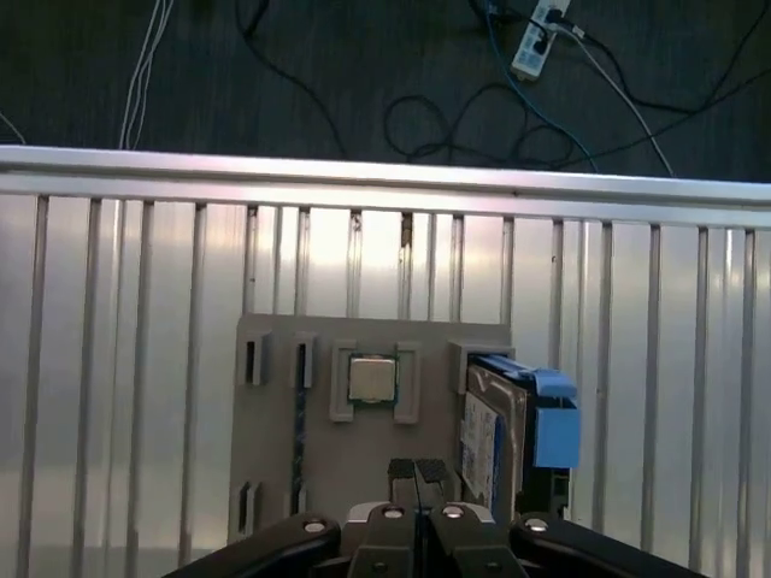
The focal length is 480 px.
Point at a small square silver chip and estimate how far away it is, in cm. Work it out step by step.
Location: (374, 373)
Endpoints: (350, 378), (396, 381)
Size in the image = √((396 − 350)² + (381 − 378)²) = 46 px
Physical size ≈ 3.3 cm
Distance = focal length × physical size / size in the image = 480 × 3.3 / 46 = 34.4 cm
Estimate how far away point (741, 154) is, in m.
1.256
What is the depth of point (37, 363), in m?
0.361
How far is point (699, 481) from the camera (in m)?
0.377
